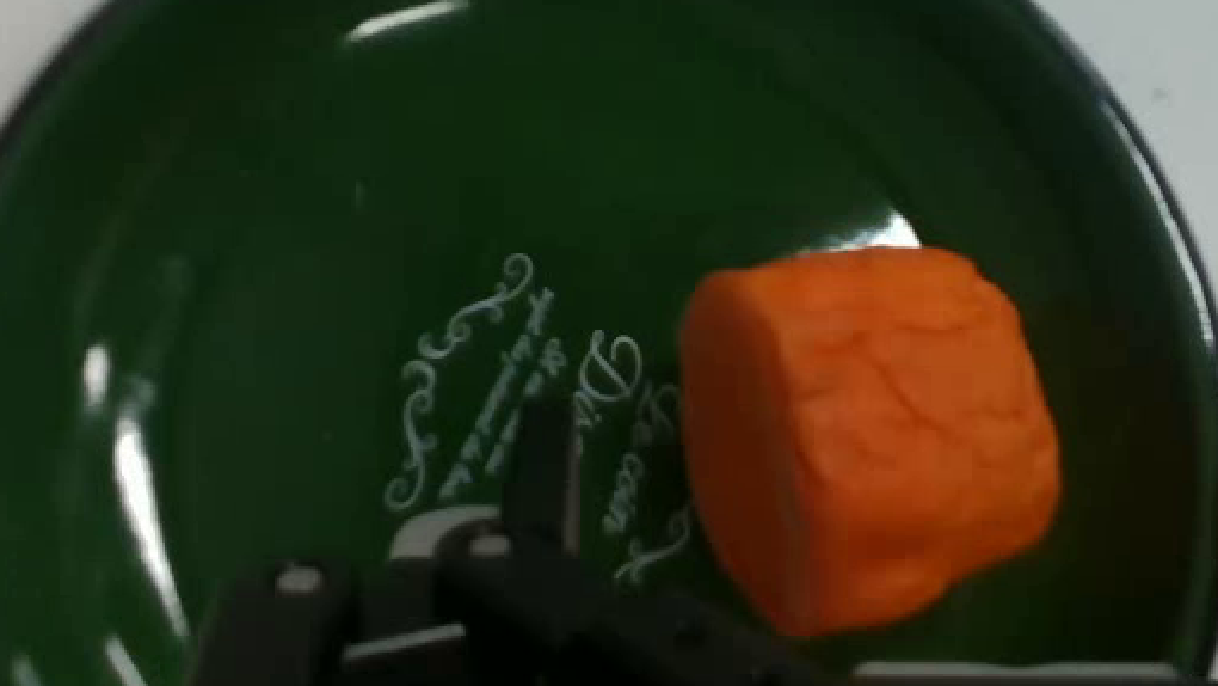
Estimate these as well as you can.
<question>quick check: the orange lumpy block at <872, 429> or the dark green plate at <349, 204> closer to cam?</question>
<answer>The orange lumpy block.</answer>
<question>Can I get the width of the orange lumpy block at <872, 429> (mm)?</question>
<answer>About 64mm across.</answer>
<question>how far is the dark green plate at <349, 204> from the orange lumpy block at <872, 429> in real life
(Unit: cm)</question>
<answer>roughly 11.6cm</answer>
